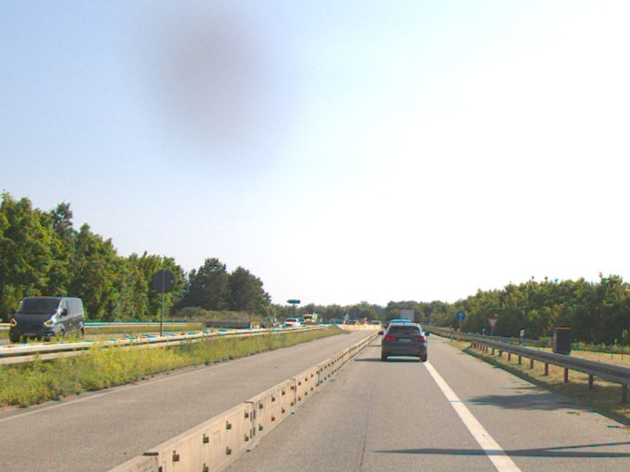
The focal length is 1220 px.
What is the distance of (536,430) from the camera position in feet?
59.0

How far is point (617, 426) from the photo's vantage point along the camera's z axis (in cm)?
1849

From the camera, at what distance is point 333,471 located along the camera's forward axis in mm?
12741

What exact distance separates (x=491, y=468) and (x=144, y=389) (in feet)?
49.9

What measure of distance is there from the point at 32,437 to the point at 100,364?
447 inches

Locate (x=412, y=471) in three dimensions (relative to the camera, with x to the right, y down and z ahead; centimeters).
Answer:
(103, 239, 1286)

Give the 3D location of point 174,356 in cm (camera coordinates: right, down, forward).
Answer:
(-438, 363, 3884)

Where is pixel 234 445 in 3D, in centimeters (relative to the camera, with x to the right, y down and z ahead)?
(-85, 211, 1291)

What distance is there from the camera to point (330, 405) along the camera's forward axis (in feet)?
75.5

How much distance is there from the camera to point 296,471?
42.0 feet

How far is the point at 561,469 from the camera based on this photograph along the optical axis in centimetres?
1303

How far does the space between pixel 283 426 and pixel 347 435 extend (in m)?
1.55

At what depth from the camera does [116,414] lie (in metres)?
20.5

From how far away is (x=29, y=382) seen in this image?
22.1 metres

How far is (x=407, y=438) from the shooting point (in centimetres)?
1656
